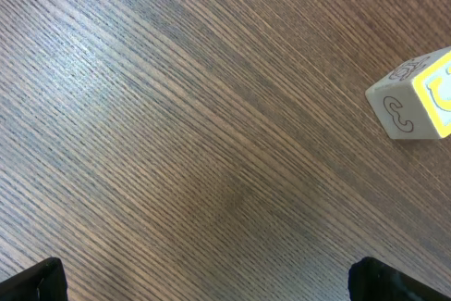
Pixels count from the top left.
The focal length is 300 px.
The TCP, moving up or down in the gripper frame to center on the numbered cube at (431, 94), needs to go 4.4 cm up.
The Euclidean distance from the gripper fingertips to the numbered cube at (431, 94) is 11.8 cm.
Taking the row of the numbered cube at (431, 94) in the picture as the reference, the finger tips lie below it.
